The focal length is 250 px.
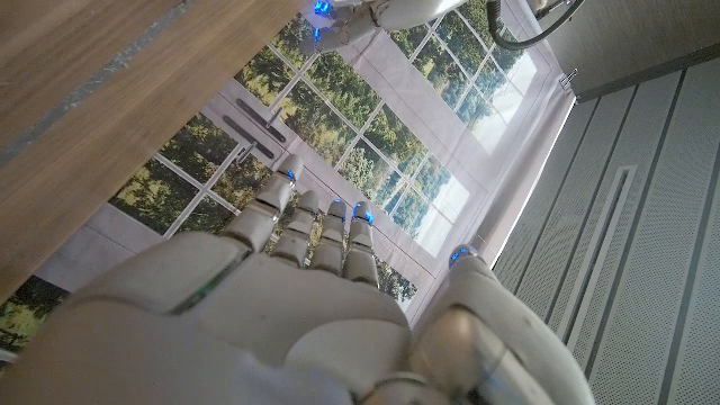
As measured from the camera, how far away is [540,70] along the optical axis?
955mm

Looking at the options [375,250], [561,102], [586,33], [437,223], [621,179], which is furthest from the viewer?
[586,33]

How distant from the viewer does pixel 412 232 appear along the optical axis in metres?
0.753

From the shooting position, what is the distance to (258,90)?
0.582 meters

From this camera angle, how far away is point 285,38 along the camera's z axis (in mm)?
605

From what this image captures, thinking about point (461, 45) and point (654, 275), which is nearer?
point (461, 45)

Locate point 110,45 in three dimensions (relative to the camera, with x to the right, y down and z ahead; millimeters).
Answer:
(-262, -158, 260)

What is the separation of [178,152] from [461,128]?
30.42 inches

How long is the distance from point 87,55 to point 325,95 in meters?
0.455

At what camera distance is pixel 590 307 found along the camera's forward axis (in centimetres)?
113.7

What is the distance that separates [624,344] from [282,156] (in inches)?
55.12

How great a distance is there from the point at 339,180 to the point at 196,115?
337 mm

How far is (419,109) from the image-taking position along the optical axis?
0.754 m

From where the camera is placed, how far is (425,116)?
0.764 meters

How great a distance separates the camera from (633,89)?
1611 millimetres

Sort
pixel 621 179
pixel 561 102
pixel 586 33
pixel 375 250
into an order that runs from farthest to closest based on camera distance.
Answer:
pixel 586 33, pixel 621 179, pixel 561 102, pixel 375 250

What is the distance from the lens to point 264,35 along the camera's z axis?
1.801 ft

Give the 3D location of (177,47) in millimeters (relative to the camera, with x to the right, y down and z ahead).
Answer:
(-257, -208, 345)

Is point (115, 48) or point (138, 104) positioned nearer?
point (115, 48)

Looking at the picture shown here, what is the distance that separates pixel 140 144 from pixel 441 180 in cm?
72.3

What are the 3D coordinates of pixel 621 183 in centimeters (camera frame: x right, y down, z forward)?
(136.7, -13.6, 133.7)

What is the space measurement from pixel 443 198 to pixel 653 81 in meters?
1.829

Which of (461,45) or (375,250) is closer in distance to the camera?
(375,250)
